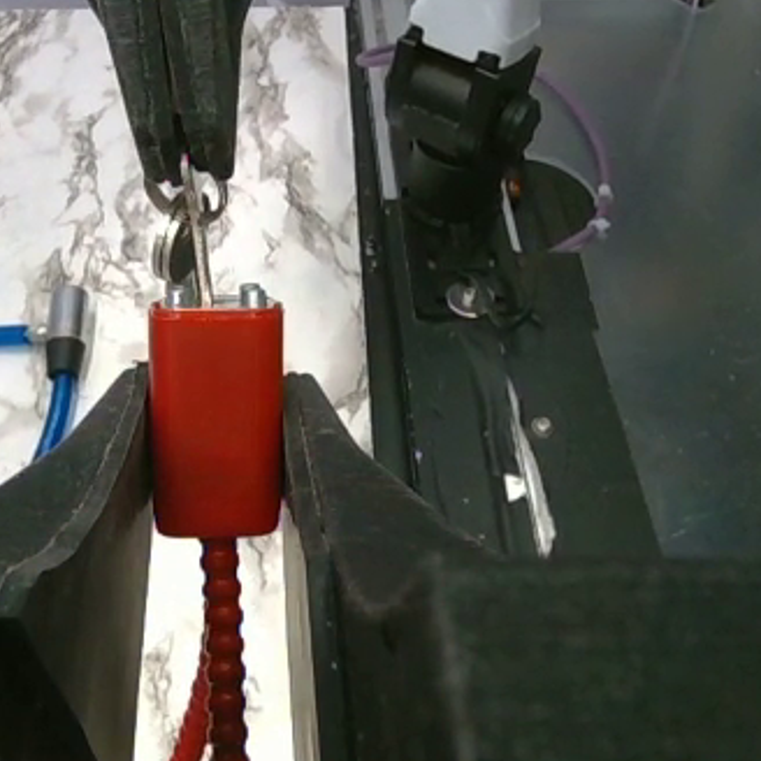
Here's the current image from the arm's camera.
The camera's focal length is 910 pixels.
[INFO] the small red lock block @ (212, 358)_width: 1.7 centimeters
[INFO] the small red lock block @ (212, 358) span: 3.0 centimeters
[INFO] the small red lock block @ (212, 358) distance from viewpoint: 11.9 centimeters
